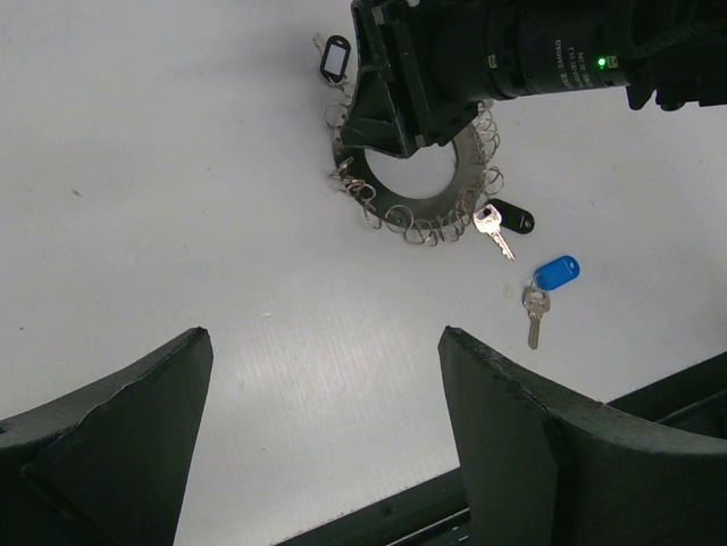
1. Of the two, the black-capped key located at (515,217) and pixel (49,386), which one is farther back?
[A] pixel (49,386) [B] the black-capped key located at (515,217)
[B] the black-capped key located at (515,217)
2. Work out which of pixel (114,322) and pixel (712,324) is closer to the camera.
[A] pixel (114,322) [B] pixel (712,324)
[A] pixel (114,322)
3. Which of these is closer to the viewer: the blue-capped key located at (558,272) or pixel (250,427)?
[A] pixel (250,427) [B] the blue-capped key located at (558,272)
[A] pixel (250,427)
